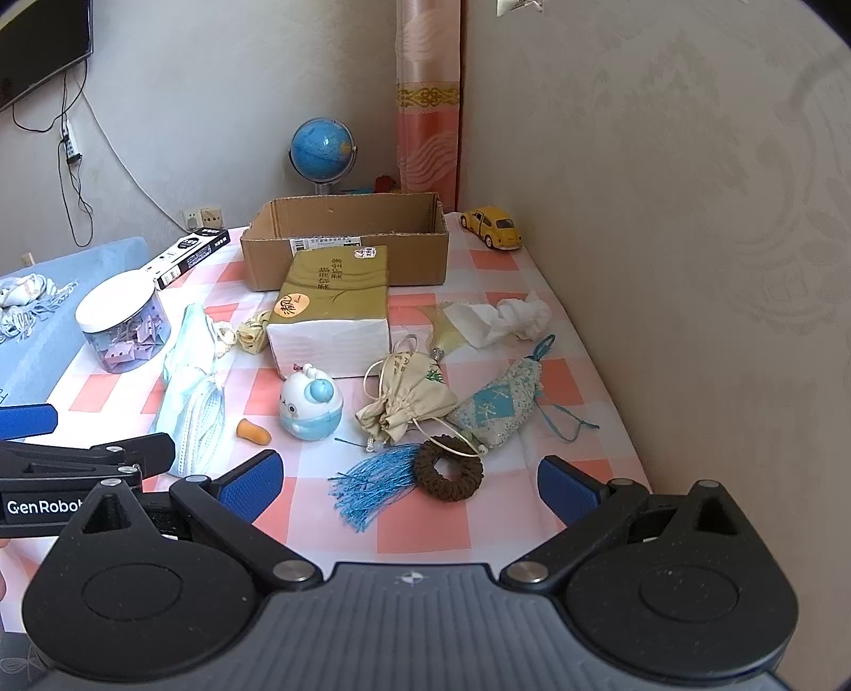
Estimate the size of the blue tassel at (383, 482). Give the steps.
True span ≈ 5.8 cm
Opposite edges: (337, 509), (413, 466)
Apparent span = √((413 - 337)² + (509 - 466)²) = 87 px
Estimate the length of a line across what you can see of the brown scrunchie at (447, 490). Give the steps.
True span ≈ 4.4 cm
Opposite edges: (413, 462), (479, 485)
Apparent span = √((479 - 413)² + (485 - 462)²) = 70 px
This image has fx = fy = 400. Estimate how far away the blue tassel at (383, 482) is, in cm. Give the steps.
Depth = focal length × true span / apparent span = 400 × 5.8 / 87 = 26.7 cm
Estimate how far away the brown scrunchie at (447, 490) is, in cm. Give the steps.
Depth = focal length × true span / apparent span = 400 × 4.4 / 70 = 25.1 cm
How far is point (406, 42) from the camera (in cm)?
69.5
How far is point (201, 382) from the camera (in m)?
0.27
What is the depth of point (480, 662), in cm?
3.8
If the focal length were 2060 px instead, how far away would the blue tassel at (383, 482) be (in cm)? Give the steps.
Depth = focal length × true span / apparent span = 2060 × 5.8 / 87 = 137.3 cm
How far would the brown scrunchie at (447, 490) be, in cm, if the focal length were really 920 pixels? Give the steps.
Depth = focal length × true span / apparent span = 920 × 4.4 / 70 = 57.8 cm
